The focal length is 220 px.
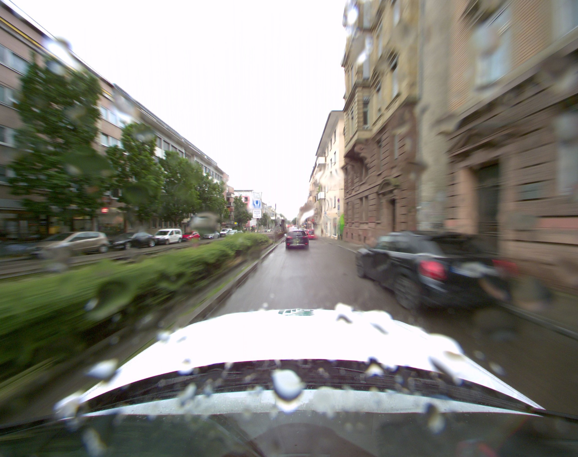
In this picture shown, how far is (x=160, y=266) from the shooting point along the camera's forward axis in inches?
149

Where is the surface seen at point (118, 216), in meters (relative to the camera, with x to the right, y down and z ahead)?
(-21.91, -1.33, 27.09)

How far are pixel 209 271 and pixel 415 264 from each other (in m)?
5.03

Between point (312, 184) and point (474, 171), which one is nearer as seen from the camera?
point (474, 171)

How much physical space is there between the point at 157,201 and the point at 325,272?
2325cm

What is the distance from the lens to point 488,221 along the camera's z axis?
6598 mm

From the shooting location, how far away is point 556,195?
4892 mm

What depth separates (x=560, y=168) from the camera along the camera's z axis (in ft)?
15.9

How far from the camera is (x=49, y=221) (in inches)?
736

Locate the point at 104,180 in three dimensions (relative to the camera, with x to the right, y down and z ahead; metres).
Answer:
(-15.17, -3.71, 17.44)

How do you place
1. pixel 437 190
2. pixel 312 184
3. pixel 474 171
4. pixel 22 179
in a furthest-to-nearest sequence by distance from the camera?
pixel 312 184
pixel 22 179
pixel 437 190
pixel 474 171

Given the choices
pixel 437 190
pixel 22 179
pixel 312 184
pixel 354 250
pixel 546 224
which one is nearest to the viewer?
pixel 546 224

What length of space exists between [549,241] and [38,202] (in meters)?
26.2

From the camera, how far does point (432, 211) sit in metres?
10.8

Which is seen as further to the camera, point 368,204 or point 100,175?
point 100,175

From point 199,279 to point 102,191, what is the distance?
17.6 metres

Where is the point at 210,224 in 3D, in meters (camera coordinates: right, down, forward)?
(-21.22, -0.70, 55.38)

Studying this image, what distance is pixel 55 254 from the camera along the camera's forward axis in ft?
41.5

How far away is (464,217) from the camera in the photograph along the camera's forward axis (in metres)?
7.12

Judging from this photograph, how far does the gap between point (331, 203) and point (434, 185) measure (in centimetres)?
2146

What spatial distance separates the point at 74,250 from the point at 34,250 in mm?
1625

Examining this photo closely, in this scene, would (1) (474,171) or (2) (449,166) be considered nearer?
(1) (474,171)

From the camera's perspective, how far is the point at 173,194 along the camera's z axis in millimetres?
29040
